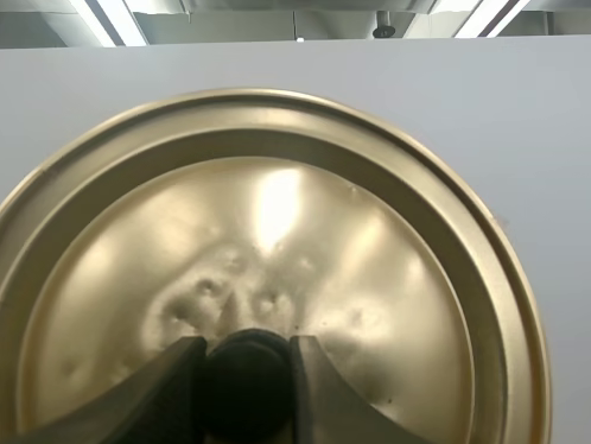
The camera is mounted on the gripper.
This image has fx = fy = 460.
The camera depth at pixel (534, 114) is 44.4 centimeters.
Pixel (508, 5) is at a depth of 252.0 centimeters.
The real-world distance between pixel (569, 141) and pixel (42, 5) is approximately 339.2 centimeters.
Between pixel (569, 141) and pixel (42, 5), the greater distance from the camera belongs to pixel (42, 5).
The z-distance from the camera to pixel (12, 129) is 42.1 centimeters.
Pixel (545, 150) appears at a camera distance of 43.6 centimeters.
The distance between the lens and pixel (243, 24) is 302.5 centimeters.
Going straight from pixel (243, 24) to pixel (545, 150) covers 291.3 centimeters.
